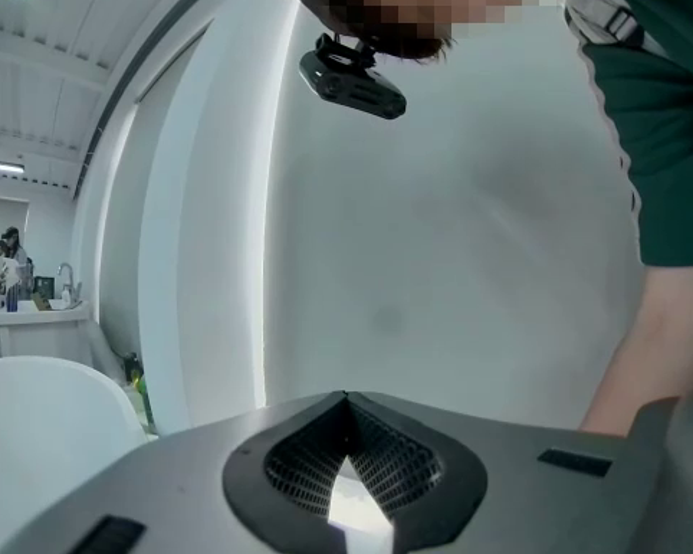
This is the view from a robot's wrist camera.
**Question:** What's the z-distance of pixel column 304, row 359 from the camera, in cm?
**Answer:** Looks like 38.6 cm.

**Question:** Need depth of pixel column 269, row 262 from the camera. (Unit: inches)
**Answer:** Pixel column 269, row 262 sits about 16.6 in away.

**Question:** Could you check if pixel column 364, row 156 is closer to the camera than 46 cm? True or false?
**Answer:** True

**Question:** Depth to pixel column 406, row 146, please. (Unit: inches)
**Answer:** Estimated at 12.8 in.

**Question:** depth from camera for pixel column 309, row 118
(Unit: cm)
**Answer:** I'd estimate 40.3 cm.

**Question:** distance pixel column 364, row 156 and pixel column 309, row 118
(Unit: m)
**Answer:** 0.172 m or so.

